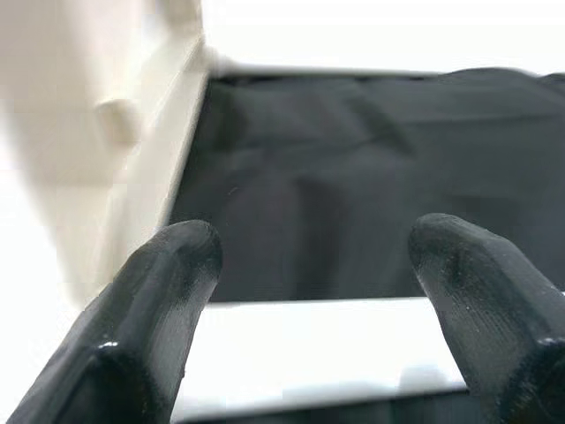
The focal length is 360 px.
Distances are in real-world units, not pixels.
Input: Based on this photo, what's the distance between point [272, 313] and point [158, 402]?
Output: 97 mm
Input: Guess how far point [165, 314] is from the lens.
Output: 64 mm
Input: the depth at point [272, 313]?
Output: 158 mm
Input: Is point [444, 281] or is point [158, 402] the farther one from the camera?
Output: point [444, 281]
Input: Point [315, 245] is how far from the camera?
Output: 202 mm
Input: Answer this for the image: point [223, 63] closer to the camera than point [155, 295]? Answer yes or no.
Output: no
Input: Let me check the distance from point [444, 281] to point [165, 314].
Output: 62 mm
